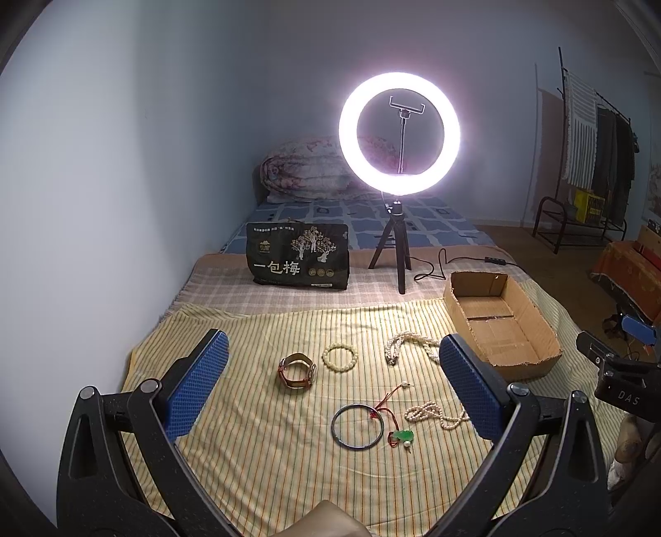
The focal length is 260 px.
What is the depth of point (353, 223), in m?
1.005
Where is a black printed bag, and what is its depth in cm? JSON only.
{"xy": [297, 254], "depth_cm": 56.8}
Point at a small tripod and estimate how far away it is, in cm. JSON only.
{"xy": [395, 224], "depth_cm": 55.4}
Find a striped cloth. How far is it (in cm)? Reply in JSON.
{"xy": [260, 448], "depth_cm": 25.9}
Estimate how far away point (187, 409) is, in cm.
6.8
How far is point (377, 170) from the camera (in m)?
0.490
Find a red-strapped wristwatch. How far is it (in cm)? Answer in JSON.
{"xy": [294, 358], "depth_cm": 38.9}
